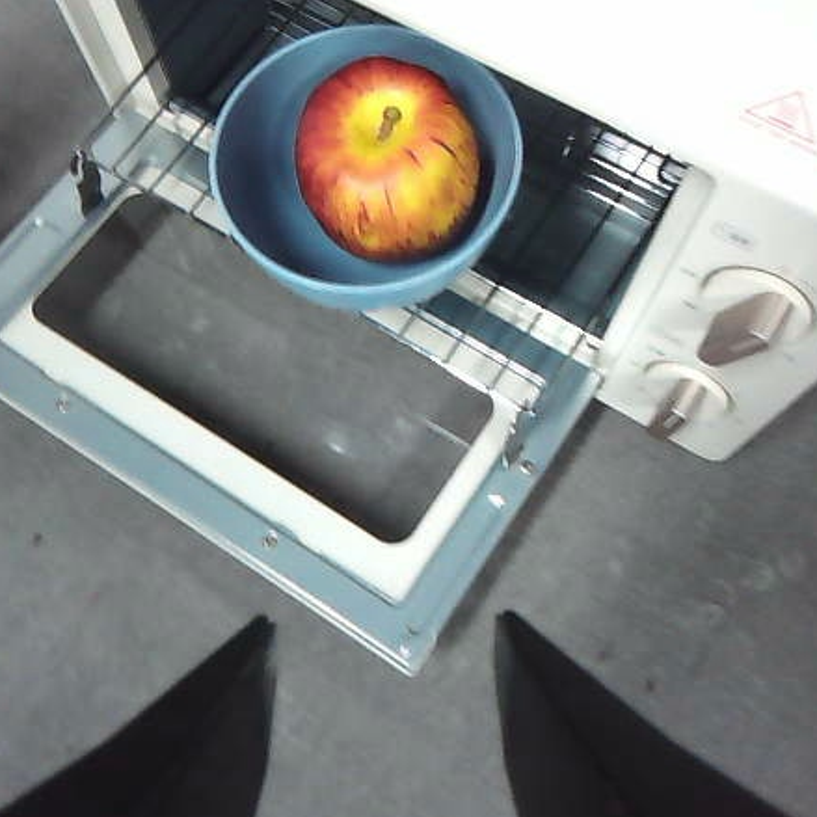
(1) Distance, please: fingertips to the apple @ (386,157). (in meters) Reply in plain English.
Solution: Distance from the claw tips to the apple @ (386,157) is estimated at 0.221m.
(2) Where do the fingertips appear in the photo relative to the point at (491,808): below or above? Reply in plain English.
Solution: The fingertips appear above the point at (491,808) in the photo.
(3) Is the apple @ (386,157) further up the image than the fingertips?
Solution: Yes.
